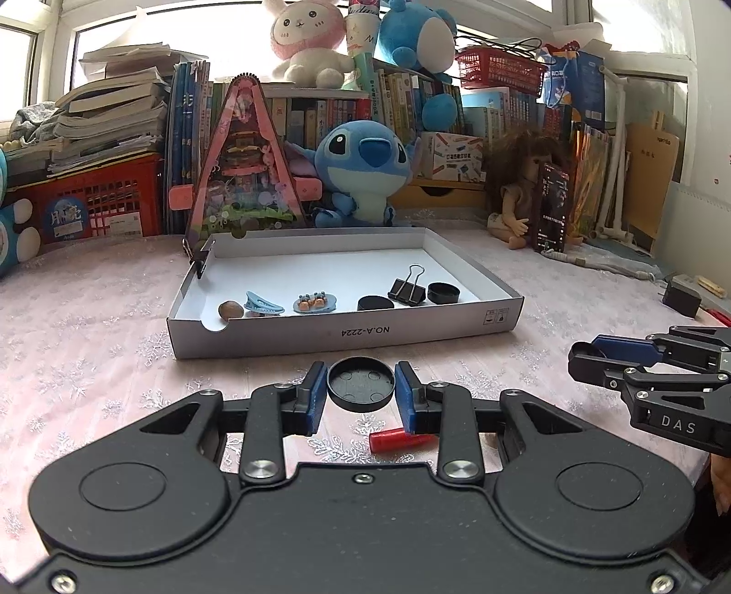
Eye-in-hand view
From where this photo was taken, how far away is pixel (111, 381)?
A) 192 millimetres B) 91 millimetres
A
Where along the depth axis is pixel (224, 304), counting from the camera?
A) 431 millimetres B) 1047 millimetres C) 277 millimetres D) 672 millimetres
C
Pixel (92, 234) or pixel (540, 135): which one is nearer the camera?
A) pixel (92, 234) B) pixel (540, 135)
A
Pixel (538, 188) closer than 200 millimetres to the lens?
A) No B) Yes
A
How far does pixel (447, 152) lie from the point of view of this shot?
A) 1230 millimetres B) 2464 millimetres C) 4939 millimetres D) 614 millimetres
D
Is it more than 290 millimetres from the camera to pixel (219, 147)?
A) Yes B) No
A
